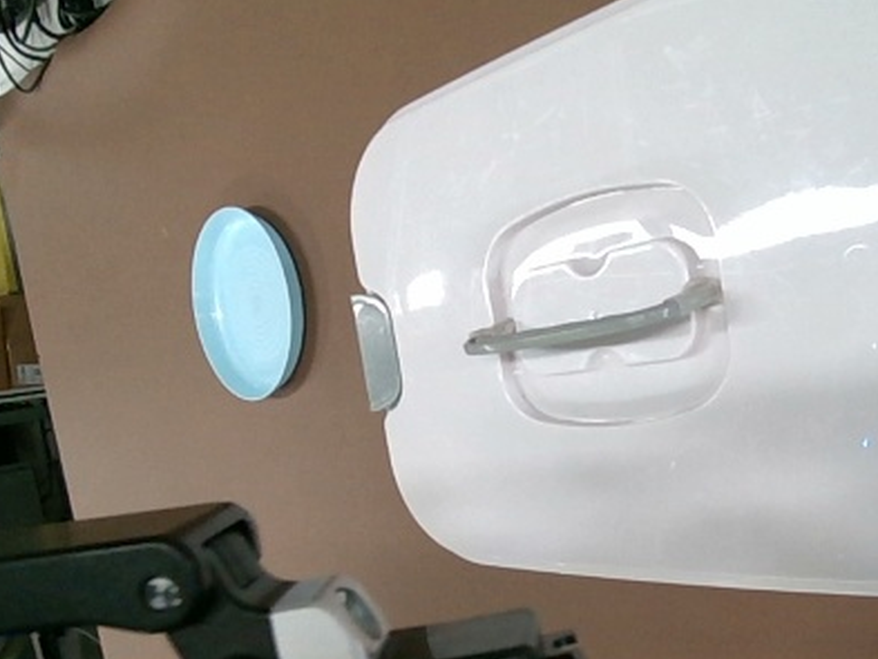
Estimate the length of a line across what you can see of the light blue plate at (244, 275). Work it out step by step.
Physical span: about 18.1 cm
Opposite edges: (247, 213), (247, 398)
Apparent span = 398 - 213 = 185 px
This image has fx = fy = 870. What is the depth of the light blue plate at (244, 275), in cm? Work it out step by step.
Depth = focal length * physical span / apparent span = 870 * 18.1 / 185 = 85.1 cm
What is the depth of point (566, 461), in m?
0.396
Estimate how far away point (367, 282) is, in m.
0.467
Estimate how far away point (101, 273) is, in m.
1.080
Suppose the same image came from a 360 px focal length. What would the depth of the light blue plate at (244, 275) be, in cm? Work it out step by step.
Depth = focal length * physical span / apparent span = 360 * 18.1 / 185 = 35.2 cm
